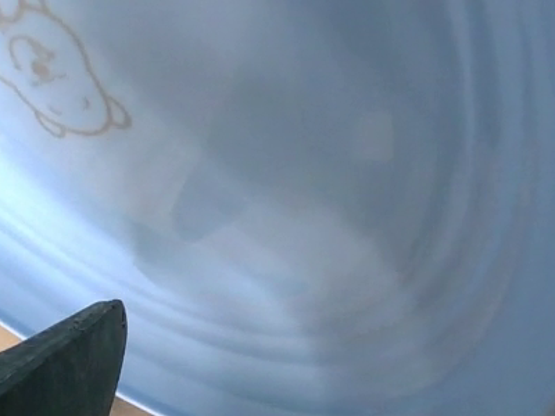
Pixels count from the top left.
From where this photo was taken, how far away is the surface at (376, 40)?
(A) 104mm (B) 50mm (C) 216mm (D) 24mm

A

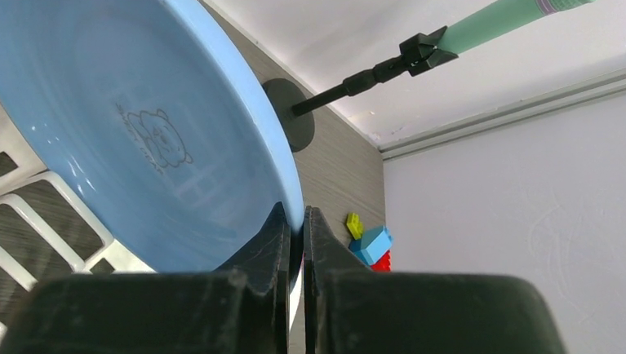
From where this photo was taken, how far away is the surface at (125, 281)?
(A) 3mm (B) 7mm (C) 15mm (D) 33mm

D

